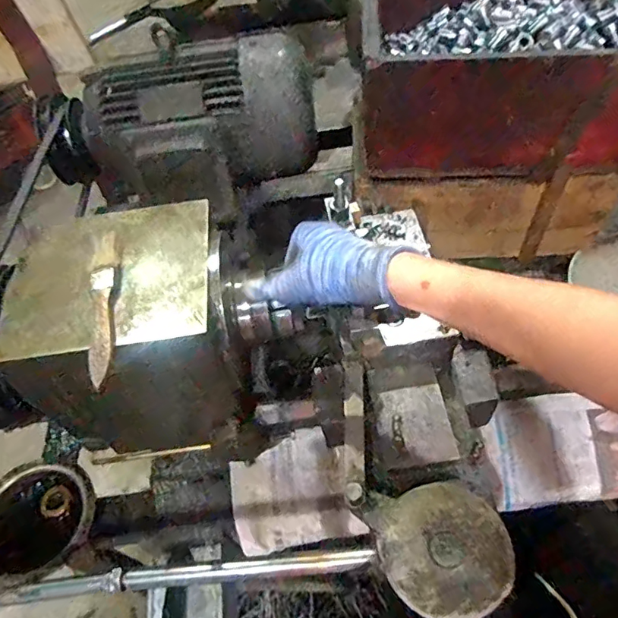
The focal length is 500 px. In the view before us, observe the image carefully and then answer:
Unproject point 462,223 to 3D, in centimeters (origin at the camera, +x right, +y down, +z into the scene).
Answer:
(21.7, -12.1, 70.4)

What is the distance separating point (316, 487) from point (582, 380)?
362 mm

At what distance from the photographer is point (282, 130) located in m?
0.668

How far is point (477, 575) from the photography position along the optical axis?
38.0 cm

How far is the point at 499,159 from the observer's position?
2.068 ft

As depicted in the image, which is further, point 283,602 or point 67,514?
point 283,602

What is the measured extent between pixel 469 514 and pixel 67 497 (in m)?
0.450

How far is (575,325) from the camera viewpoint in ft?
0.994

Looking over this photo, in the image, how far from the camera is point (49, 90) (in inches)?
33.70

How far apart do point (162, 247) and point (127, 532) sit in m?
0.360

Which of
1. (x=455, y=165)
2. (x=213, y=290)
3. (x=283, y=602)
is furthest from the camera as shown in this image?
(x=283, y=602)

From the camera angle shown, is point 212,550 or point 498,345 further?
point 212,550

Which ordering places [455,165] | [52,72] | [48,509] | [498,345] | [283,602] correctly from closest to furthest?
[498,345] < [48,509] < [455,165] < [52,72] < [283,602]

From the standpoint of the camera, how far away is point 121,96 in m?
0.635

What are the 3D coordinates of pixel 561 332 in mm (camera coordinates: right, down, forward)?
(156, 15, 308)

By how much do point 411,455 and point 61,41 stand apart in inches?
32.68

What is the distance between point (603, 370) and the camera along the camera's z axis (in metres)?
0.298

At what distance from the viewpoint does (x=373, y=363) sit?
0.502 m

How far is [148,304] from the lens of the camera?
40.1 cm

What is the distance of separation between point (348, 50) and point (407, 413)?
1008 mm

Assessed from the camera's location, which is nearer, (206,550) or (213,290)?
(213,290)

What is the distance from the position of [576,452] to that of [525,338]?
331mm

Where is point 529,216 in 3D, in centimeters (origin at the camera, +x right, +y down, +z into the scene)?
(30.2, -12.6, 68.3)
